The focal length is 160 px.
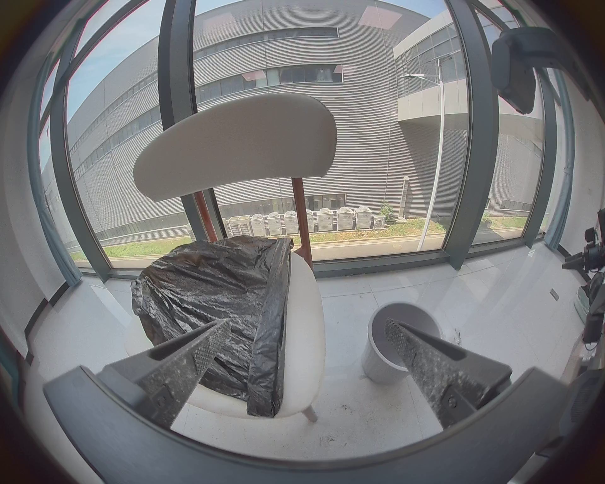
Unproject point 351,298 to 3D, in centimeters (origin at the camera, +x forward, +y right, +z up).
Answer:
(79.0, 25.2, -28.5)

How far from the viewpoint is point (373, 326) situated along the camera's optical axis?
0.429 metres

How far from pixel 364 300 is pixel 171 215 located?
1126 millimetres

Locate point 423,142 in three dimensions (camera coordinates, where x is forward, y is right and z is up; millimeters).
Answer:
(617, 603, 492)

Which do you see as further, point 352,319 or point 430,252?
point 430,252

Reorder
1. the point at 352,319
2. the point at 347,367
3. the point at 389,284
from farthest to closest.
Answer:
1. the point at 389,284
2. the point at 352,319
3. the point at 347,367

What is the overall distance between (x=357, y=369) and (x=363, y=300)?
34.5cm

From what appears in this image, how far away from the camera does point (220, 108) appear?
236mm

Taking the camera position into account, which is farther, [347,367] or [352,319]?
[352,319]

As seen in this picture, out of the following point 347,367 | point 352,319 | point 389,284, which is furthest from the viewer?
point 389,284

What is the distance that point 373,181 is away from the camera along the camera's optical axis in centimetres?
73.8

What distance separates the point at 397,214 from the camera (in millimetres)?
834

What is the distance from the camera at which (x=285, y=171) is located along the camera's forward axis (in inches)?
12.50

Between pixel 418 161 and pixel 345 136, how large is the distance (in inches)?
15.87

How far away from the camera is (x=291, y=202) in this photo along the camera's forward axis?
800 mm

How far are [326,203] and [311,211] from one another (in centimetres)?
9.0

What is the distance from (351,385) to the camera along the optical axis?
443 mm

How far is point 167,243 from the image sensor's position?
2.792 ft

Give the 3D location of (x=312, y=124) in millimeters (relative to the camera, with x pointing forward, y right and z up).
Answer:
(250, 18, 207)

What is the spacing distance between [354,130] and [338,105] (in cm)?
12.9

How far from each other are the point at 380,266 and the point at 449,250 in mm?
555

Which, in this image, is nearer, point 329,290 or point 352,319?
point 352,319

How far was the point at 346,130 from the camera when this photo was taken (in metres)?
0.614
